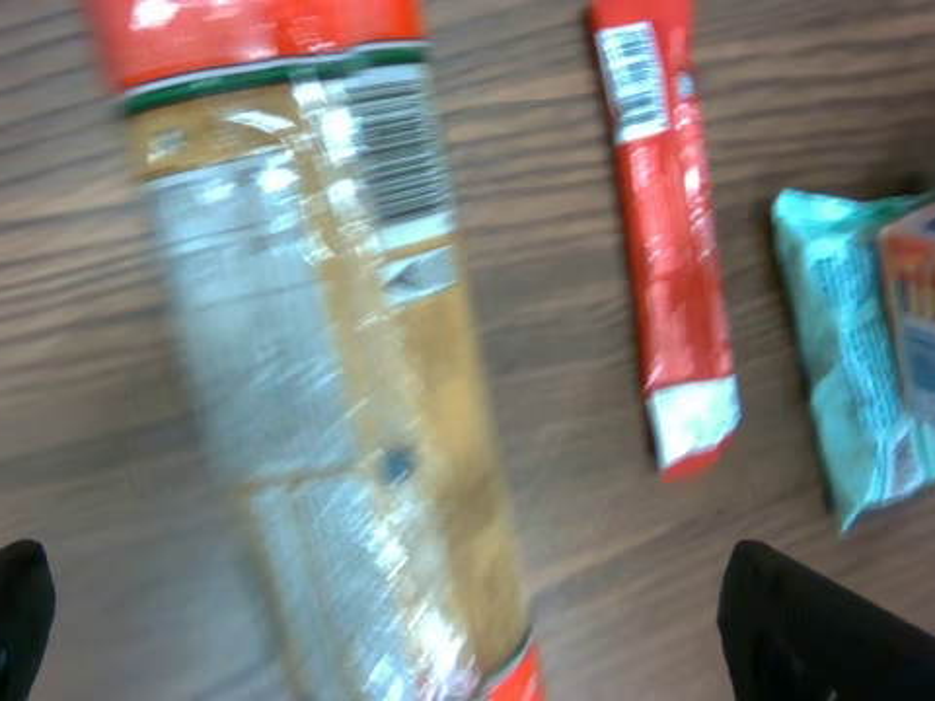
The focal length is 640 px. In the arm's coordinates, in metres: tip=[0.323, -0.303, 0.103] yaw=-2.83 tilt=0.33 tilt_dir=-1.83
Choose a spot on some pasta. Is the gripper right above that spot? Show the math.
Pasta: at (316, 370)
Where the gripper would land: (322, 431)
Gap right in the picture ≈ -0.001 m
Gap up in the picture ≈ 0.016 m
Picture right, in the arm's axes = (cos(yaw), sin(yaw)) = (cos(-2.83), sin(-2.83)) = (-0.952, -0.307)
Picture up, in the arm's axes = (-sin(yaw), cos(yaw)) = (0.307, -0.952)
Move = gap right × picture right + gap up × picture up = -0.001 × (-0.952, -0.307) + 0.016 × (0.307, -0.952) = (0.006, -0.015) m
Target = tip + move = (0.323, -0.303) + (0.006, -0.015) = (0.329, -0.318) m
Distance to move = √(0.006² + (-0.015)²) = 0.016 m
Lined up (within 0.02 m)? 0.016 < 0.02, so yes
